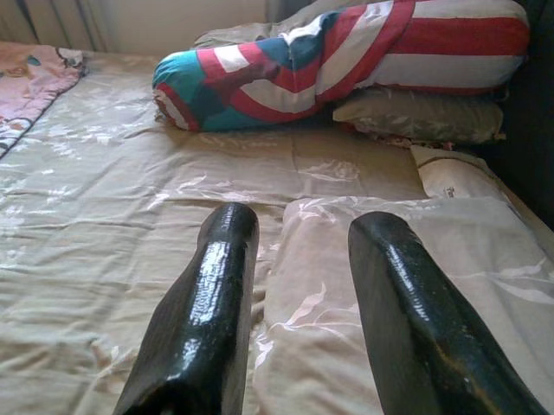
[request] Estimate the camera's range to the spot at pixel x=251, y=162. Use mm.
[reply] 818 mm.
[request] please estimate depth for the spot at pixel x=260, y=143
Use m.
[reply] 0.879 m.
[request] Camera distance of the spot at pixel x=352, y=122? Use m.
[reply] 0.865 m.
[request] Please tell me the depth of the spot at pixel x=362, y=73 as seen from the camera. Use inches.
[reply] 30.7 in.
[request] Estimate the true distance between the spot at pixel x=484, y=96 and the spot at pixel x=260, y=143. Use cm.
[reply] 57.3 cm.
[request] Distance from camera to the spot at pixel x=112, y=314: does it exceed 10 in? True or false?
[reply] True.
